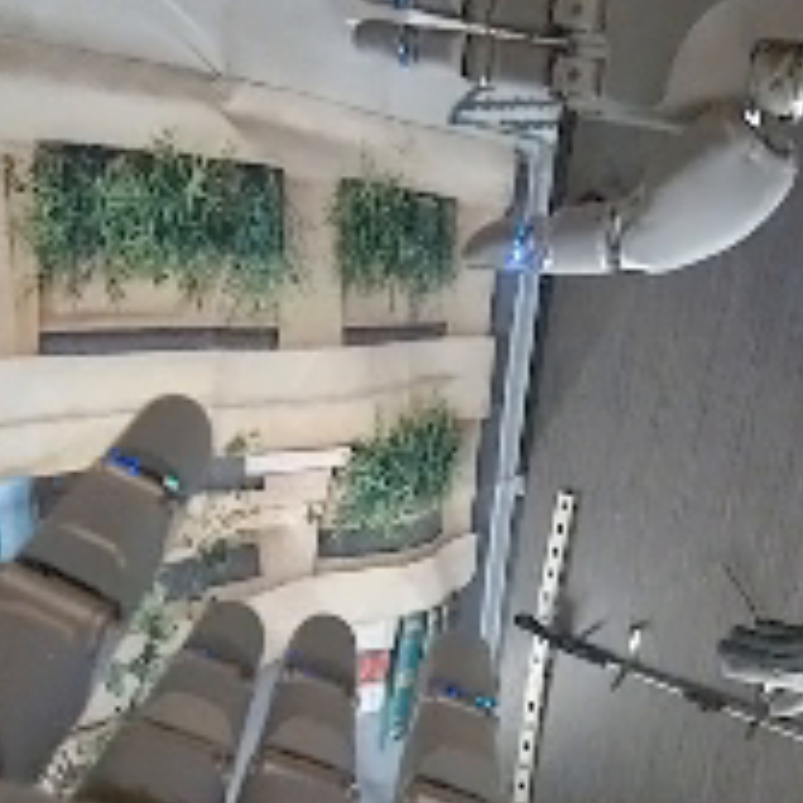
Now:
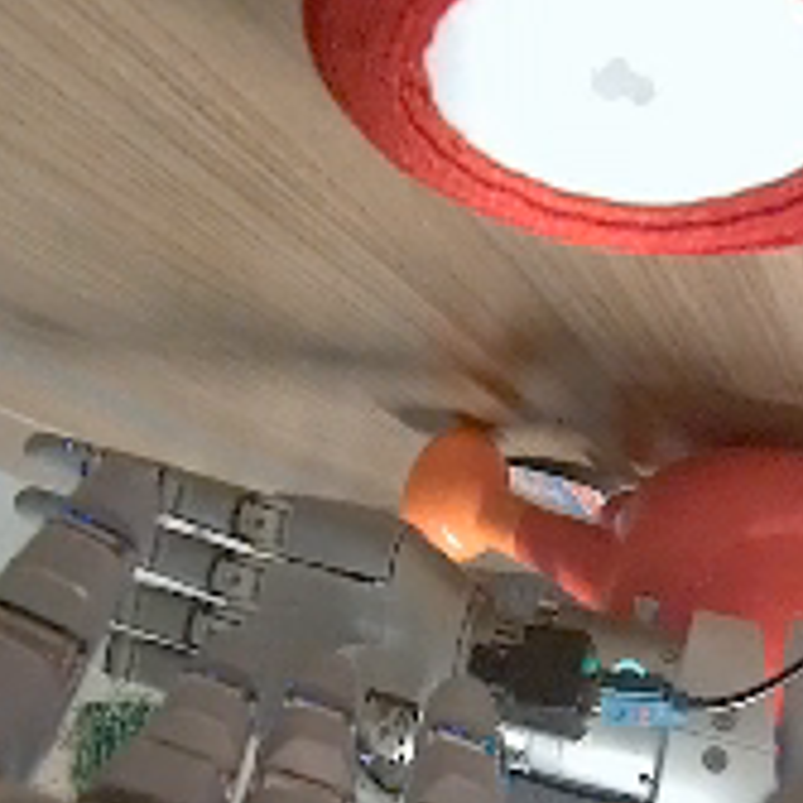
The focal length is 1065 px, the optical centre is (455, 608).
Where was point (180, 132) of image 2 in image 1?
out of view
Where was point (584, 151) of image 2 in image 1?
out of view
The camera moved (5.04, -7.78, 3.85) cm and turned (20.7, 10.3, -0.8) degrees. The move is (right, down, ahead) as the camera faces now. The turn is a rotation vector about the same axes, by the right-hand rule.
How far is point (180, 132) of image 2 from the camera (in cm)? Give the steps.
Same point in image 1: out of view, so can't triangulate
Depth ≈ 26.2 cm
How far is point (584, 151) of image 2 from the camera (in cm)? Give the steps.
Same point in image 1: out of view, so can't triangulate
Depth ≈ 16.4 cm
